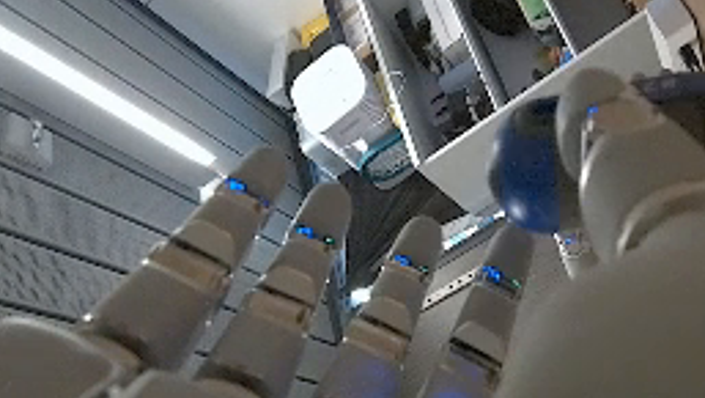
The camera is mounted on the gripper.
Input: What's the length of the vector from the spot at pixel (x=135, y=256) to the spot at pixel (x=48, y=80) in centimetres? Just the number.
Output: 52
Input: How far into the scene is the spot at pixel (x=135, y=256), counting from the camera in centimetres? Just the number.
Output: 201
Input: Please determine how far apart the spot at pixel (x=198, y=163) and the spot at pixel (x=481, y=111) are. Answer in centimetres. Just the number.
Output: 104
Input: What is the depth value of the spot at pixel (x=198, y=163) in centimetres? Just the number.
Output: 232
